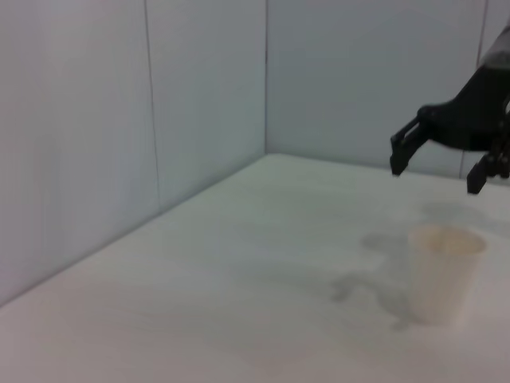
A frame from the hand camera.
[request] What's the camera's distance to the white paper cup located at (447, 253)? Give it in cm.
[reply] 49.3 centimetres
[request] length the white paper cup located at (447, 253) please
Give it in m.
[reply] 0.096 metres
